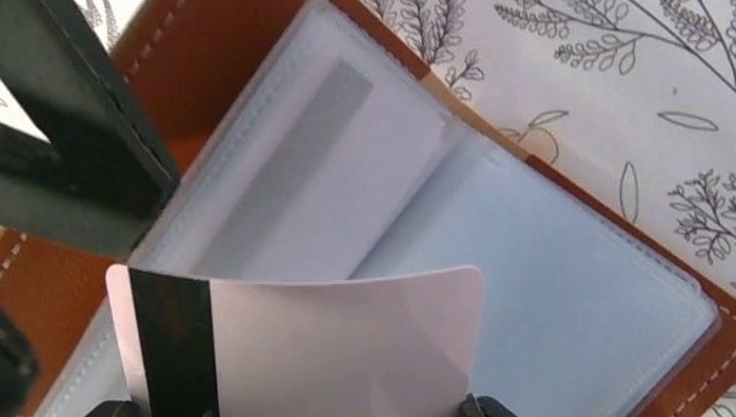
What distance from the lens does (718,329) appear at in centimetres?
12.6

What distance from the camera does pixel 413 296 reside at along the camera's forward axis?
83mm

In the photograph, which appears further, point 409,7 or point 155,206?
point 409,7

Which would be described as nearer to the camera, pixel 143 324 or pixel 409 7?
pixel 143 324

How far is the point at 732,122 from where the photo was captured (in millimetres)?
134

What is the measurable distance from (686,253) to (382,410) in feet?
0.266

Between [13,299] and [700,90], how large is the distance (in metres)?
0.140

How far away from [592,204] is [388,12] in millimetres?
69

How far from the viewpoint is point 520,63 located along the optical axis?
0.486 feet

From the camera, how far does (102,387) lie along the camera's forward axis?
9.0 cm

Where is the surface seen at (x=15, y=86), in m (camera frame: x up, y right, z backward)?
(0.015, -0.043, -0.069)

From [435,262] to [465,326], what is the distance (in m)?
0.048

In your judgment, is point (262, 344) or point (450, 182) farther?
point (450, 182)

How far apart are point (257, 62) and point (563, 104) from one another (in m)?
0.075

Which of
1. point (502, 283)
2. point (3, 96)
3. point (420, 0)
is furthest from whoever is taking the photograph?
point (3, 96)

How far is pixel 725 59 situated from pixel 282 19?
0.093 metres

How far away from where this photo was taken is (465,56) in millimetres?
153

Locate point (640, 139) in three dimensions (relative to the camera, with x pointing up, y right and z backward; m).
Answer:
(0.015, 0.058, -0.139)

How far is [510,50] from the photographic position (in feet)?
0.489

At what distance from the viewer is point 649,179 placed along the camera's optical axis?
0.452ft

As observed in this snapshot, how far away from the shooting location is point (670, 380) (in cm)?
12.5

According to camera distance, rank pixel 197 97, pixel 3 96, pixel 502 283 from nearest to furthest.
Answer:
pixel 197 97
pixel 502 283
pixel 3 96

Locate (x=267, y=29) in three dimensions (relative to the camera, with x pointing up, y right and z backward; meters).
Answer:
(0.030, -0.017, -0.100)
